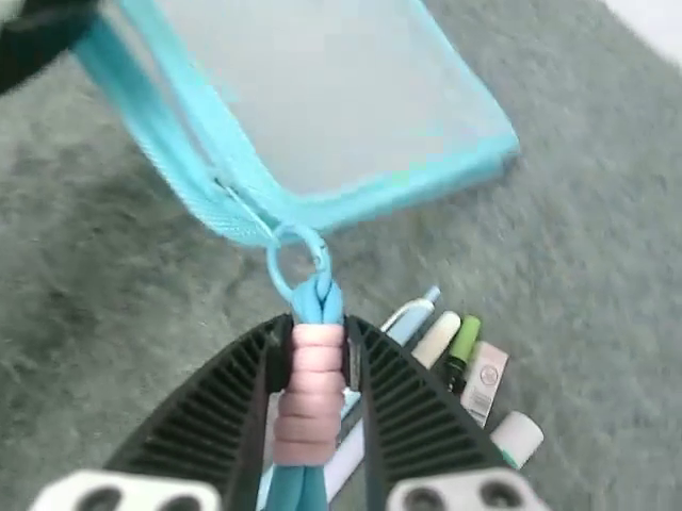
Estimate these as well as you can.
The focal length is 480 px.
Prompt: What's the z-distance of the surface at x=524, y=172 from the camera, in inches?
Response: That's 12.1 inches.

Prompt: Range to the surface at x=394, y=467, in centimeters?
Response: Estimated at 8.2 centimeters.

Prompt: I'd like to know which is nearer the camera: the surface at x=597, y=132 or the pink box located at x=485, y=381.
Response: It's the pink box located at x=485, y=381.

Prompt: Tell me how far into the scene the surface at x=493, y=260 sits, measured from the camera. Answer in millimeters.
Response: The camera is 284 millimeters from the surface at x=493, y=260.

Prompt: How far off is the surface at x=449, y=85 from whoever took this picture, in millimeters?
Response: About 311 millimeters.

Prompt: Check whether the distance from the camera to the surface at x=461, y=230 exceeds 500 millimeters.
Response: no

